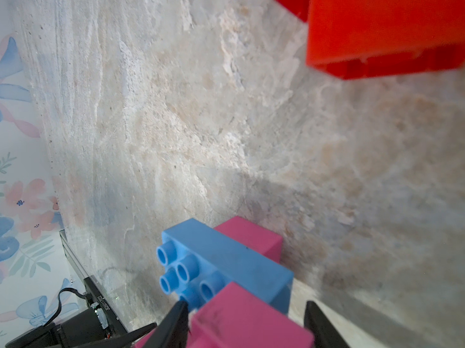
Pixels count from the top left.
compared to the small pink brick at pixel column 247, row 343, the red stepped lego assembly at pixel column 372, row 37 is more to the right in this shot.
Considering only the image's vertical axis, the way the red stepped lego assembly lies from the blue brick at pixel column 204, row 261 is up.
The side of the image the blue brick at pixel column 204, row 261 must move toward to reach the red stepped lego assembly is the right.
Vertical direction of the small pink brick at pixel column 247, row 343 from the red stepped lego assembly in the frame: down
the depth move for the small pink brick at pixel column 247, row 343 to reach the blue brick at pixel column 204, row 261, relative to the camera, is farther
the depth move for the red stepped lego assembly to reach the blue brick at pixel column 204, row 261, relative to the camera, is farther
